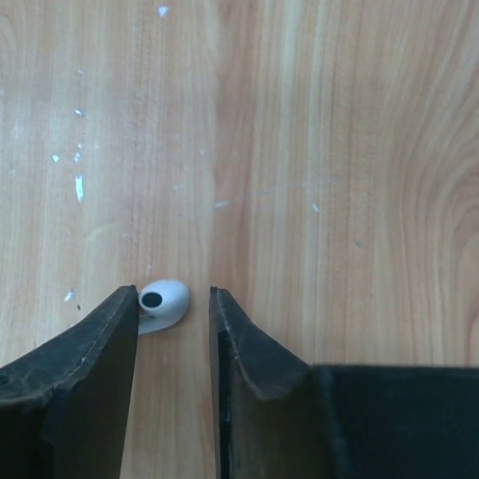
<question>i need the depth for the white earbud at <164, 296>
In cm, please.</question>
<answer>Roughly 14.9 cm from the viewpoint.</answer>
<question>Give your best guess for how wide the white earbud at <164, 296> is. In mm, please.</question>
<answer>Roughly 16 mm.</answer>
